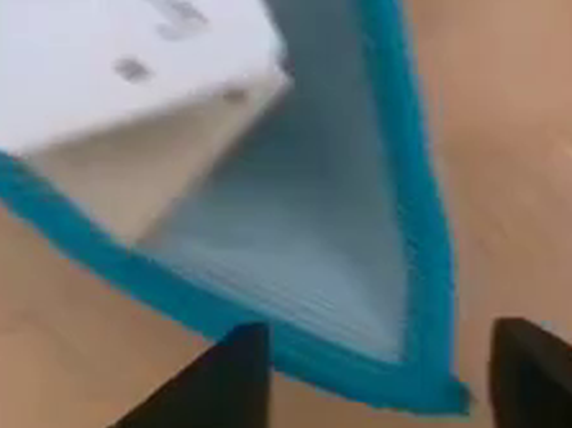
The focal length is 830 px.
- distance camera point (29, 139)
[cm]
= 10.2
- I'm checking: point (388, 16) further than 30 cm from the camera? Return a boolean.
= false
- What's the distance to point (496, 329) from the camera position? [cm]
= 10.6
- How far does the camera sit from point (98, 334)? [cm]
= 13.6
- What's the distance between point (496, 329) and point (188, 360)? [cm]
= 5.2
